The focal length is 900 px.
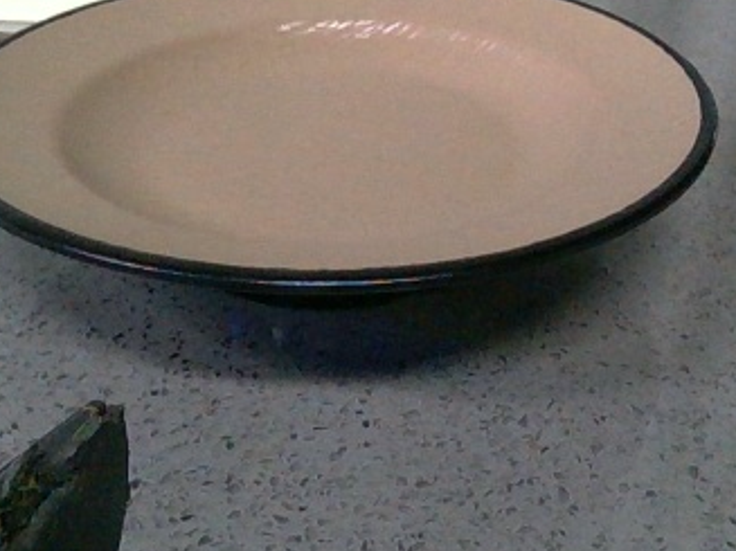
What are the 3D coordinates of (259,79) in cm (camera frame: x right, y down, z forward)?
(-4.0, -7.3, 33.3)

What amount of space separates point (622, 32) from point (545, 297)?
104mm

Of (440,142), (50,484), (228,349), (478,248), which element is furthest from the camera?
(440,142)

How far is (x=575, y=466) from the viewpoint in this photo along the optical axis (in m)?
0.20

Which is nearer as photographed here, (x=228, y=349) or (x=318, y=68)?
(x=228, y=349)

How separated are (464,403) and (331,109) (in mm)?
143

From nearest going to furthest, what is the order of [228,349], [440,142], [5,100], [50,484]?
[50,484] → [228,349] → [5,100] → [440,142]

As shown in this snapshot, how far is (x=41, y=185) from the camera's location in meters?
0.22

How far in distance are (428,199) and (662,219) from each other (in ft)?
0.27

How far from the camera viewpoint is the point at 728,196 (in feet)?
1.01

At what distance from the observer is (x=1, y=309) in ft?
0.82

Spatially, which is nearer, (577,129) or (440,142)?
(577,129)

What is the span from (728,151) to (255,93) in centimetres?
18.1

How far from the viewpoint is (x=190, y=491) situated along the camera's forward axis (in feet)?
0.64

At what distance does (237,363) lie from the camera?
0.23 metres

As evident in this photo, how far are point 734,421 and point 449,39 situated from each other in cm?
18.2

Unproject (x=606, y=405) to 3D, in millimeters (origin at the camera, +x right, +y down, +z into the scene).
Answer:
(58, 31, 217)

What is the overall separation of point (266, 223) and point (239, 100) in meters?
0.08

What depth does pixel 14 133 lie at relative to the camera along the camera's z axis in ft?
0.82

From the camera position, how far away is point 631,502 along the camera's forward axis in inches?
7.56

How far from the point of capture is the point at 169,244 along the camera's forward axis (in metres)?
0.20

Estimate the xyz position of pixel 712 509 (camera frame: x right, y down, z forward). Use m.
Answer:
(0.073, 0.050, 0.190)

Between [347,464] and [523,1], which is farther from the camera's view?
[523,1]
